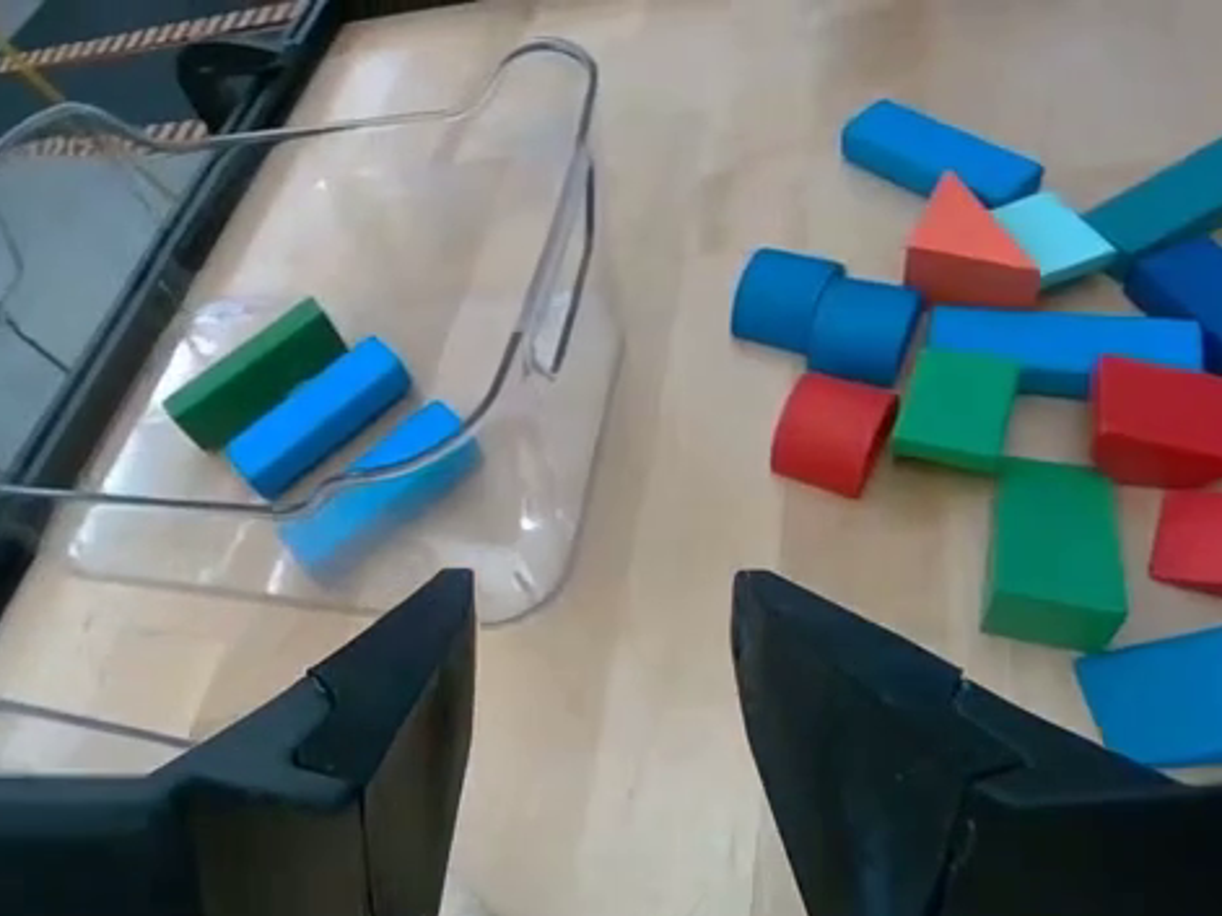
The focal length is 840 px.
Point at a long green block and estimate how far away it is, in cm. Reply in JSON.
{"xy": [1054, 598], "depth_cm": 20.9}
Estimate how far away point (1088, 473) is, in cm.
23.9
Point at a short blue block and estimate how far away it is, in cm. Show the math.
Location: (361, 385)
Endpoints: (245, 476), (395, 356)
Size in pixels = √((395 − 245)² + (476 − 356)²) = 192 px
Physical size ≈ 7.2 cm
Distance = focal length × physical size ÷ size in pixels = 840 × 7.2 ÷ 192 = 31.5 cm
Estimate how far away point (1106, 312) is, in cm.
27.3
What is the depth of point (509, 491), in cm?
30.0
